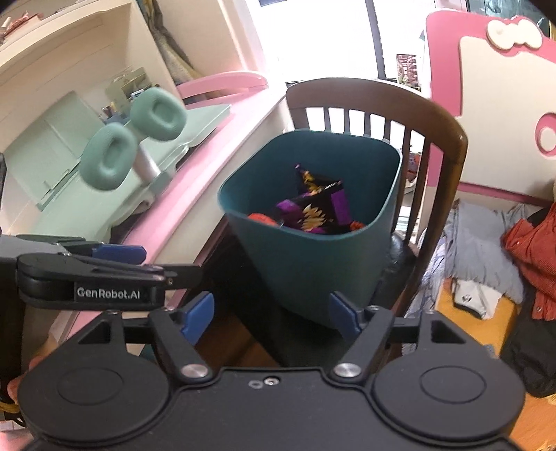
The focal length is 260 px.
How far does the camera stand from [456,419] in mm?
33

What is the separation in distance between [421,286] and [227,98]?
734mm

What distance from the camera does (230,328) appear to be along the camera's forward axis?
1.04m

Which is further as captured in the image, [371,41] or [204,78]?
[371,41]

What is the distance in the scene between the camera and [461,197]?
532 millimetres

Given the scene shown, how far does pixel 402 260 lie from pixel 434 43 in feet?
1.63

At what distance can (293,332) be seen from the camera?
0.49 meters

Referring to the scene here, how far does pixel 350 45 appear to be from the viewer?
1.67 meters

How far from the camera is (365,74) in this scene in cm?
182.4

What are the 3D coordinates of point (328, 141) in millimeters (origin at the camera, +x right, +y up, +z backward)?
(92, 159, -408)

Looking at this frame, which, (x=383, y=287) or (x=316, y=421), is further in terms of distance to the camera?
(x=383, y=287)

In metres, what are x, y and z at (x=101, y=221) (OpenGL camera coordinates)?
(-0.272, 0.023, -0.341)

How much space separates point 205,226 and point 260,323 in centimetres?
24.2

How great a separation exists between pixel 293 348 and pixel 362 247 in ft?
0.96

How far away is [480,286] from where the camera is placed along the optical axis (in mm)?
404

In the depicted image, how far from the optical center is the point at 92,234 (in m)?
0.33

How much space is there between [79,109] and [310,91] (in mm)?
652

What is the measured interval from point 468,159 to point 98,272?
67.8cm

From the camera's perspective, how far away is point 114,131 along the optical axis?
0.817 ft

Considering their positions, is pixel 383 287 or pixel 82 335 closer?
pixel 82 335

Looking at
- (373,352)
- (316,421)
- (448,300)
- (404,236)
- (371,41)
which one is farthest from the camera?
(371,41)

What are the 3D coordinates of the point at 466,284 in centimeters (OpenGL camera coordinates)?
(39.8, -10.0, -42.3)

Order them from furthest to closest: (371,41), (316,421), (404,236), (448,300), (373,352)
(371,41), (404,236), (448,300), (373,352), (316,421)
